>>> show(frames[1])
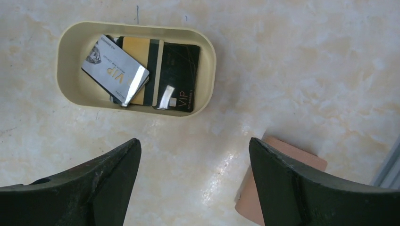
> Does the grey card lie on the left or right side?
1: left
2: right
1: left
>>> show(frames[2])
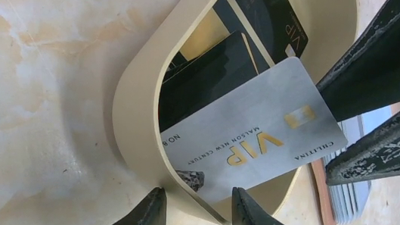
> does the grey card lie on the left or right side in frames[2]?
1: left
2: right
2: right
